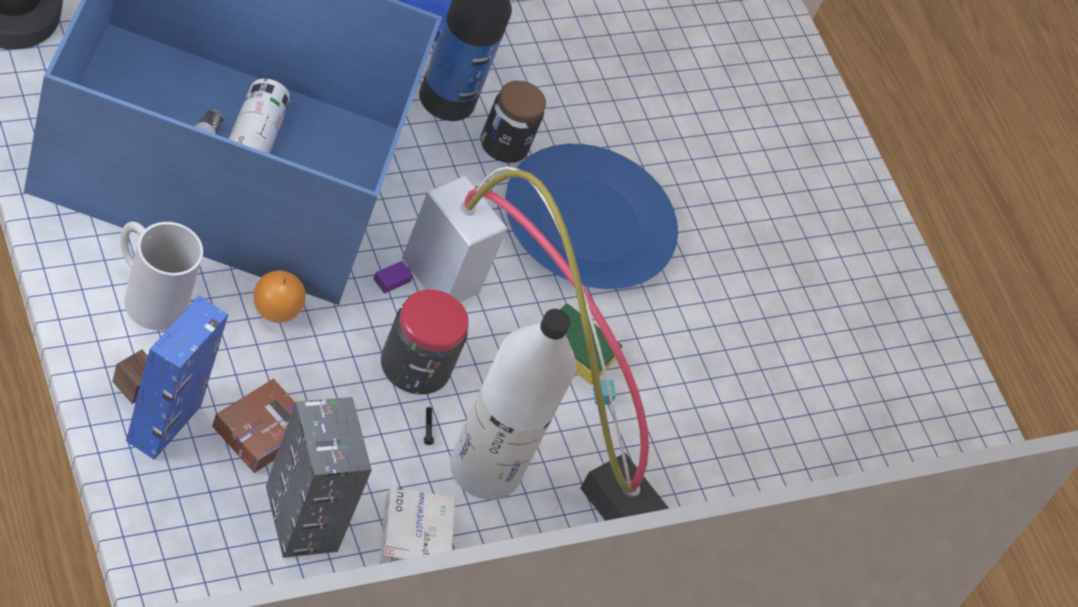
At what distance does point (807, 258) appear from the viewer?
3.27 meters

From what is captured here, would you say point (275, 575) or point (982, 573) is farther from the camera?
point (982, 573)

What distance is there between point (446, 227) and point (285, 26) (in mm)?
350

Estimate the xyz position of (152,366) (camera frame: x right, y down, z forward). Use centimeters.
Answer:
(-41.9, 6.8, 270.9)

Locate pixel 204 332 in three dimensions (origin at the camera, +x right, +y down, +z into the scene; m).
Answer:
(-0.364, 0.032, 2.720)

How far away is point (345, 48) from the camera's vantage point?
122.56 inches

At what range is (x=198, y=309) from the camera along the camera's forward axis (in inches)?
107.66

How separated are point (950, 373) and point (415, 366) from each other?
0.74m

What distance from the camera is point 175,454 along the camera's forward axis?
2846 millimetres

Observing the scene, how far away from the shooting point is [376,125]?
3.20 m

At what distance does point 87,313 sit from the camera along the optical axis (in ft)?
9.59

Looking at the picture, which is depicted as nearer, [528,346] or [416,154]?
[528,346]

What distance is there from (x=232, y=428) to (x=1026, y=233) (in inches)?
85.61

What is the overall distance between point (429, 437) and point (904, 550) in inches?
25.54

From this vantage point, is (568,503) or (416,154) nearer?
(568,503)

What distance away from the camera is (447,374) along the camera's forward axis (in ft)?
9.73

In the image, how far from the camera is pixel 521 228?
10.348 feet

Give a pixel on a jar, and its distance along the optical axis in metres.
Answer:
(513, 121), 3.159 metres
